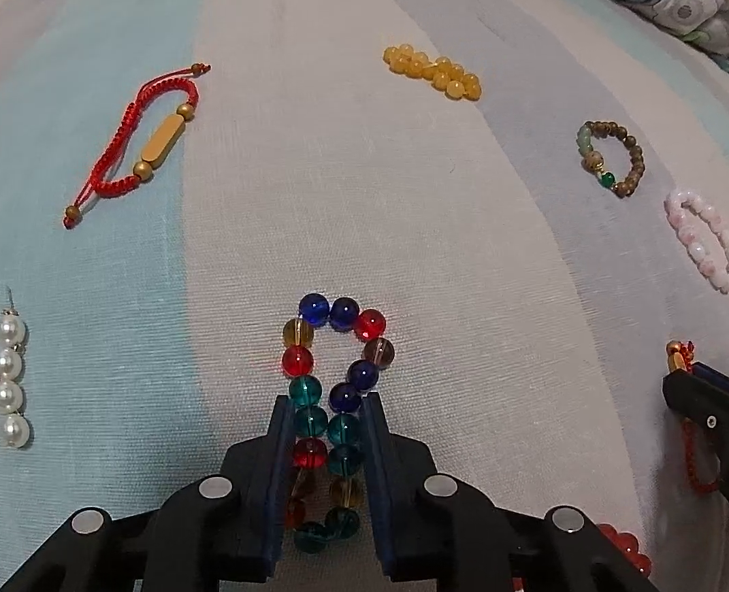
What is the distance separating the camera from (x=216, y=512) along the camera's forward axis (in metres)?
0.067

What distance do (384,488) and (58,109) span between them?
238mm

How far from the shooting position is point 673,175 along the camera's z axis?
22.9 centimetres

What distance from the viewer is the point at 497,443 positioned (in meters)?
0.130

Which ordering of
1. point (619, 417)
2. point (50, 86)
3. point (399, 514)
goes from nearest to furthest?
point (399, 514) → point (619, 417) → point (50, 86)

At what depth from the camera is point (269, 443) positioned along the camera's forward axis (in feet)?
0.295

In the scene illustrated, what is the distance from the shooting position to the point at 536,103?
226 millimetres

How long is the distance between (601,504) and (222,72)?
0.868 ft

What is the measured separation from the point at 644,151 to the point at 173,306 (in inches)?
11.82

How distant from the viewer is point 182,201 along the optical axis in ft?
0.484

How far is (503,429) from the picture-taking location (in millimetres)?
132

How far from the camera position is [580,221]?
18.3cm

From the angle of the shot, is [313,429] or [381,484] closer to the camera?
[381,484]

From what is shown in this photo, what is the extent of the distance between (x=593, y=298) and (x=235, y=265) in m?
0.147

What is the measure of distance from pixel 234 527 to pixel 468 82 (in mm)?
235

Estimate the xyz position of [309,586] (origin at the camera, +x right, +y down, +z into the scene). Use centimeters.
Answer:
(-1.4, 8.5, 10.1)

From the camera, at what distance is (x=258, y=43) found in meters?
0.212

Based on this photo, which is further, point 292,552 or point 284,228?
point 284,228

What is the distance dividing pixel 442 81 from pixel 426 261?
4.79 inches

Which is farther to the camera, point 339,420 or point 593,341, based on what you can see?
point 593,341

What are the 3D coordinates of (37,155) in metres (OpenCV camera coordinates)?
(-0.156, -0.071, 0.149)

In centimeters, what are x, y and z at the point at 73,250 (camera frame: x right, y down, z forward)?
(-10.9, -1.8, 13.1)

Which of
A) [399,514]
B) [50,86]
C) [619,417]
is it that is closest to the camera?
[399,514]
